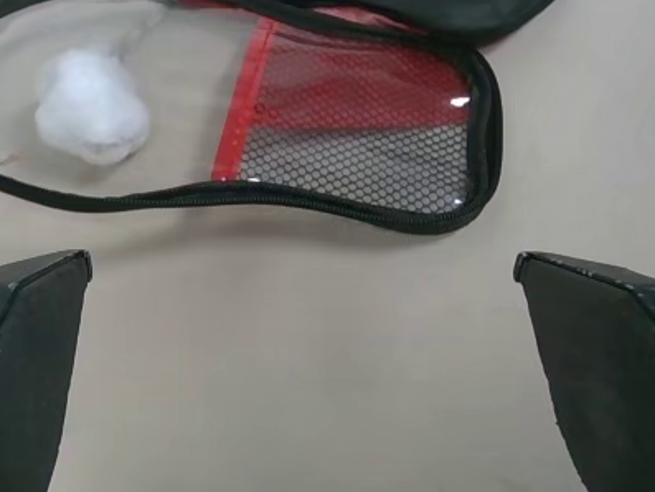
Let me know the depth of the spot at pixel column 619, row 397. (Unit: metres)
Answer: 0.081
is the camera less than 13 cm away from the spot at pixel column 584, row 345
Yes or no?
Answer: Yes
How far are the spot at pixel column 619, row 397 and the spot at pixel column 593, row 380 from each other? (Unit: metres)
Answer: 0.006
